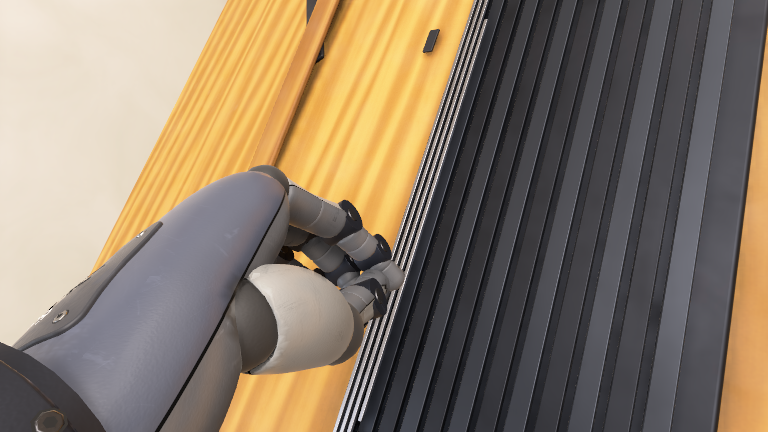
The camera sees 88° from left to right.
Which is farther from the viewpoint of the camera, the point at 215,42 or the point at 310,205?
the point at 215,42

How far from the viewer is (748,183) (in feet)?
0.73

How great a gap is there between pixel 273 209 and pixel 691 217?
0.23 metres

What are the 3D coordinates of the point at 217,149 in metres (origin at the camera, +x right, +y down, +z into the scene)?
(-0.255, -0.102, 0.611)

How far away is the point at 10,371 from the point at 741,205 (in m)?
0.30

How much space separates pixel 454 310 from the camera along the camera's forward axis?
0.29m

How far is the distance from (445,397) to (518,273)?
0.10 metres

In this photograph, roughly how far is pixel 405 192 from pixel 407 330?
13.0cm

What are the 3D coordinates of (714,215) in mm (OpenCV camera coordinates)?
(184, 0, 223)

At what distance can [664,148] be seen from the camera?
0.25 meters

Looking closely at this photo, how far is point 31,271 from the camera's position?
1.43 meters

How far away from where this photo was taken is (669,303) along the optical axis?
21.6 cm

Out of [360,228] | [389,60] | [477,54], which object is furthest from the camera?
[389,60]

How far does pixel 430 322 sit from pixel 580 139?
6.60 inches

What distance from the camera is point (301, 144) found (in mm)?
493

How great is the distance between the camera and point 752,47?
0.24m

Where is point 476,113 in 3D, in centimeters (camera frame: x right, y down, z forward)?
(7.8, -8.6, 33.6)

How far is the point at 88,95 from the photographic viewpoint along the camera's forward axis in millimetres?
1492

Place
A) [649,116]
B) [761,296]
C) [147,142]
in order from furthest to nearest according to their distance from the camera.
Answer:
[147,142]
[649,116]
[761,296]

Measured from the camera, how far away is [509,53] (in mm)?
346

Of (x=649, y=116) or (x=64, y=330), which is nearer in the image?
(x=64, y=330)

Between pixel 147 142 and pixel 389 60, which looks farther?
pixel 147 142

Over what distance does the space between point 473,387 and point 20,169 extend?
1740mm
